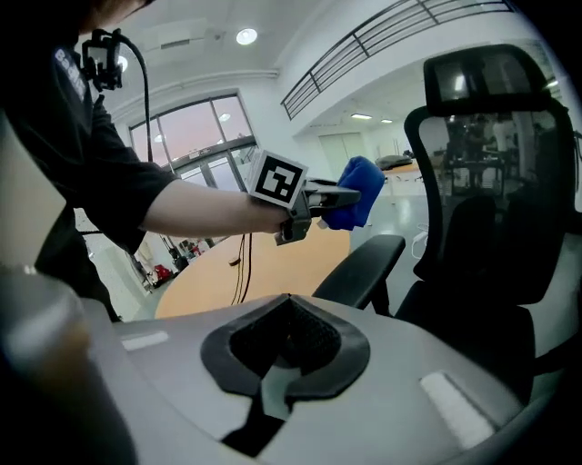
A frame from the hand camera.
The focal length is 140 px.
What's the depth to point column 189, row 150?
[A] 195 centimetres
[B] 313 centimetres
[B]
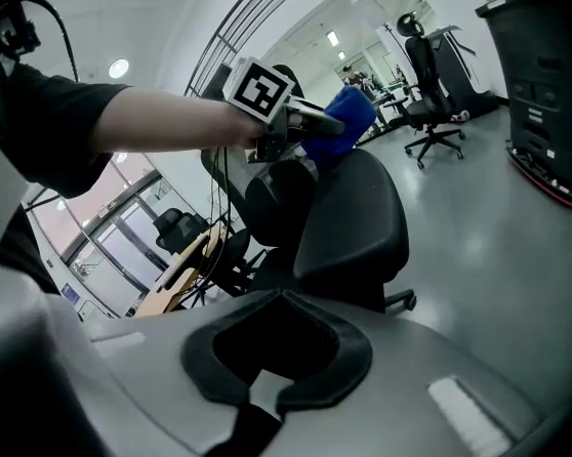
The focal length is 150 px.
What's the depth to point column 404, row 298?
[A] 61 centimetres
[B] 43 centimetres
[A]
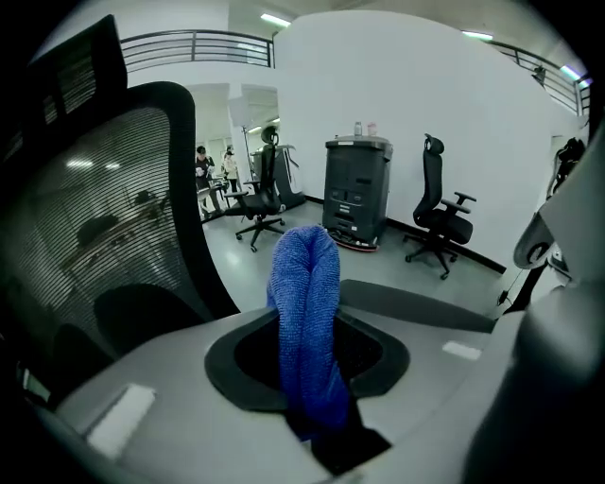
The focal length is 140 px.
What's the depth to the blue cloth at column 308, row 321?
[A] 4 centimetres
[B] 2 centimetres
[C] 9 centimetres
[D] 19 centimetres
[C]
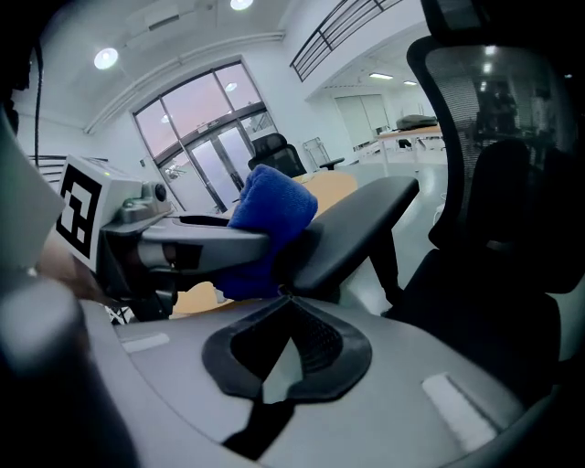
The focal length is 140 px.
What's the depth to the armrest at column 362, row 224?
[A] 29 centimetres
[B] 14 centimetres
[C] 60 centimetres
[B]
